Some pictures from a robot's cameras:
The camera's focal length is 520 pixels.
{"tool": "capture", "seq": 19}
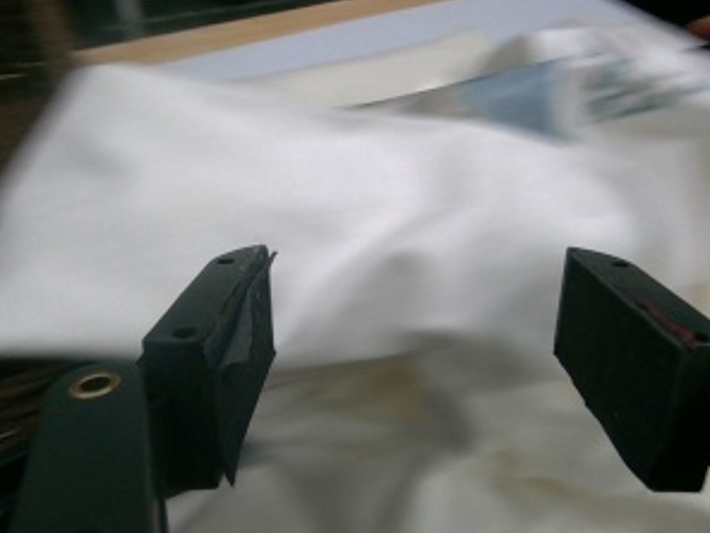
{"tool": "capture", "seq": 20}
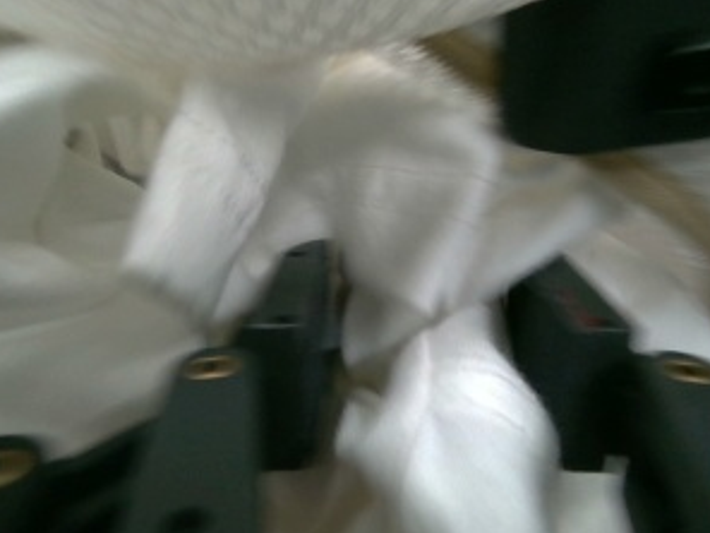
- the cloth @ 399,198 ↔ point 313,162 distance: 0.8 inches
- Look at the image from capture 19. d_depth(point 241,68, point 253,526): 9.1 inches
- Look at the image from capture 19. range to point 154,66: 16.9 inches
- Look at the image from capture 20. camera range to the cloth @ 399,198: 3.7 inches
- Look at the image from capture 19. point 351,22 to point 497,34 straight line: 5.5 inches
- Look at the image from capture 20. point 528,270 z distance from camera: 3.6 inches
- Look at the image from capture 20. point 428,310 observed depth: 3.4 inches
